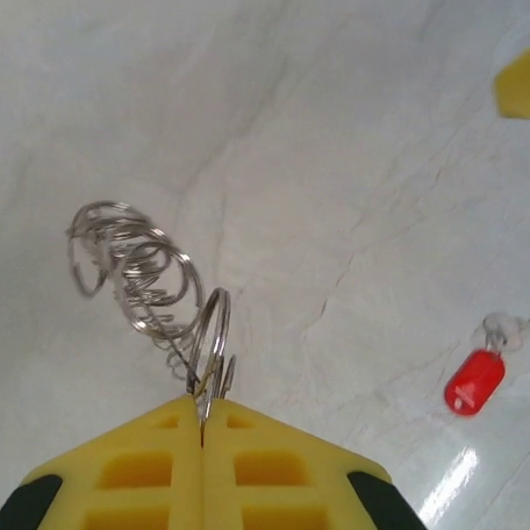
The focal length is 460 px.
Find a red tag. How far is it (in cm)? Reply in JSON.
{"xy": [480, 373], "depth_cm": 28.2}
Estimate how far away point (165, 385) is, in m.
0.273
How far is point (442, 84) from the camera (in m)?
0.366
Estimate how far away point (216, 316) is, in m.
0.289
